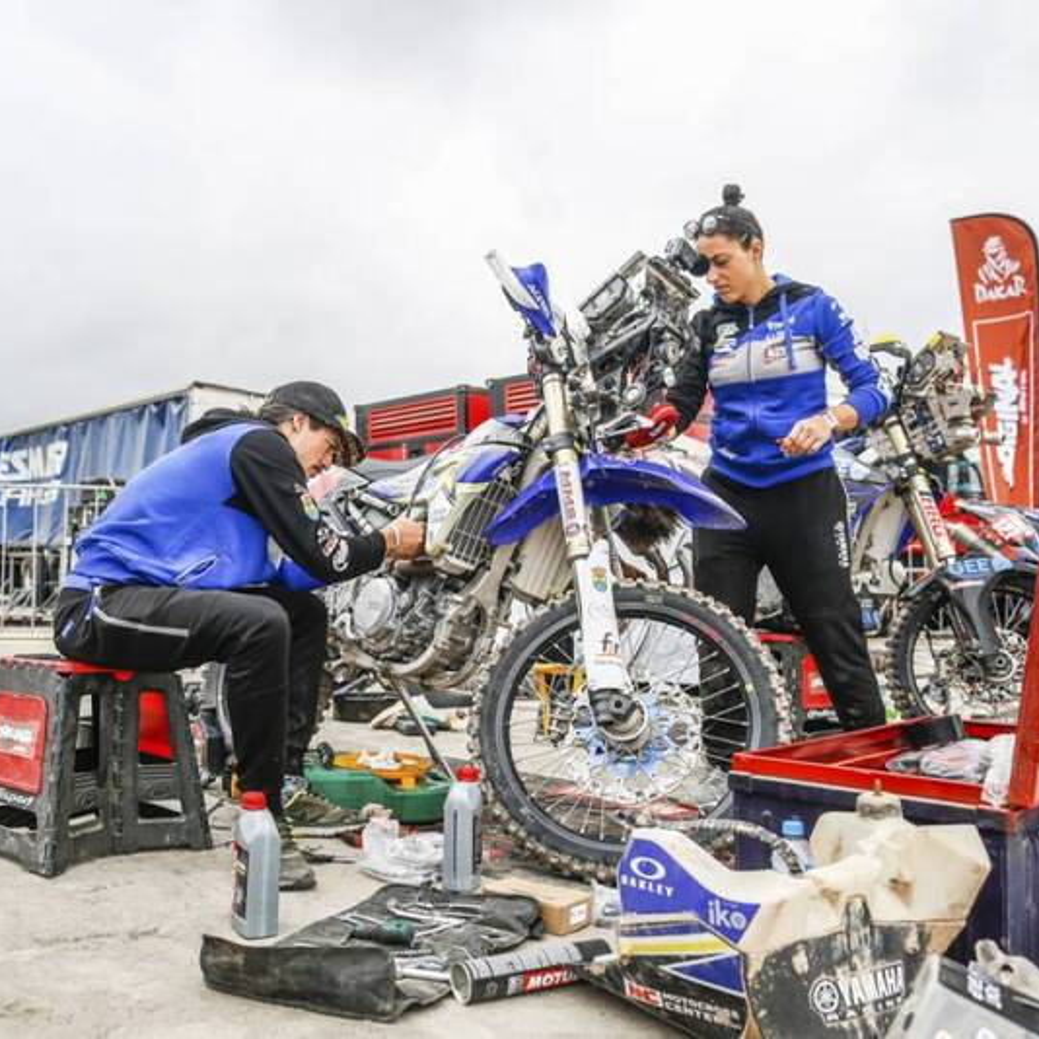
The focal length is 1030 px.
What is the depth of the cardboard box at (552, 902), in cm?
233.4
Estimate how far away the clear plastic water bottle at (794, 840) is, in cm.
207.4
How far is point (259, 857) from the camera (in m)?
2.211
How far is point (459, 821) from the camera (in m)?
2.561
